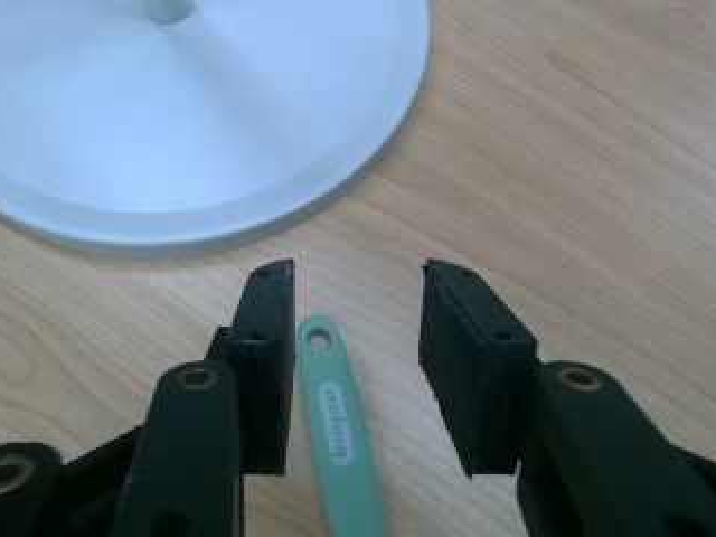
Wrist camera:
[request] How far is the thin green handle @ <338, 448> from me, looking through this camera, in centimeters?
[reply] I'd say 14.4 cm.
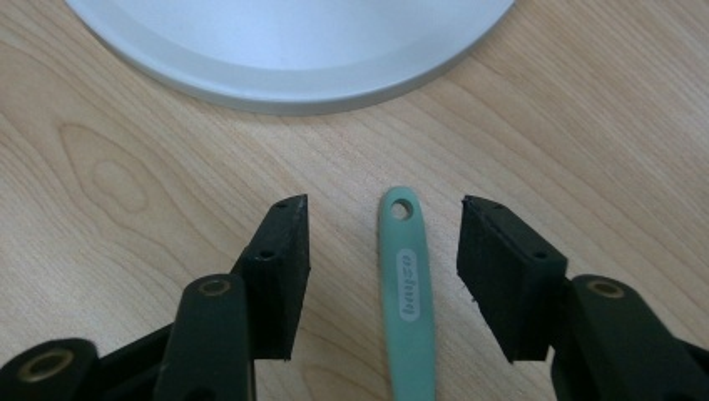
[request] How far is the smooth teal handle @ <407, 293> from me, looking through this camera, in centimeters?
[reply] I'd say 12.5 cm.
